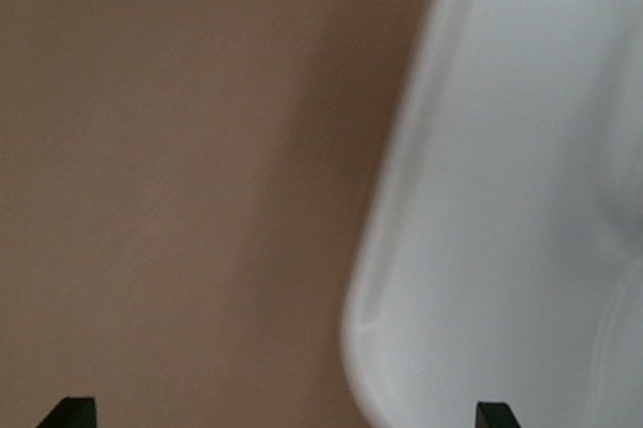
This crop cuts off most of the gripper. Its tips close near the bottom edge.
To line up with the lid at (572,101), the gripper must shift right.
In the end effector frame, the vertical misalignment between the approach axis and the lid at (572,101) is 8.3cm up.
